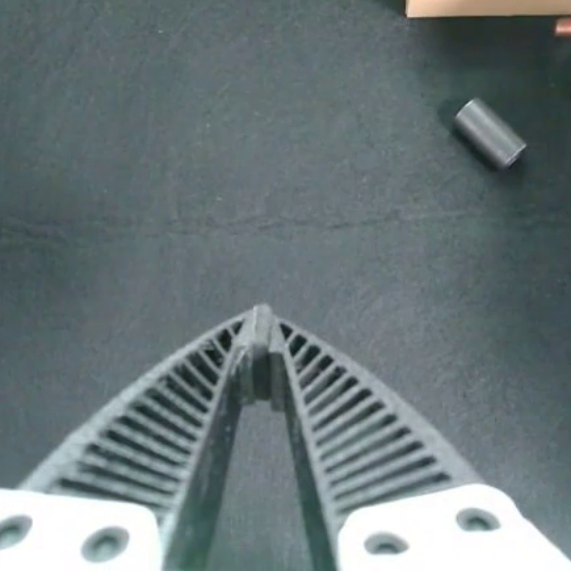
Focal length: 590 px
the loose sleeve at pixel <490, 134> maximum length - 3.4cm
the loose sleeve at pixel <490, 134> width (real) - 1.7cm
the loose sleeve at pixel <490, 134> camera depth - 27.5cm
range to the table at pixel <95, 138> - 30.9cm
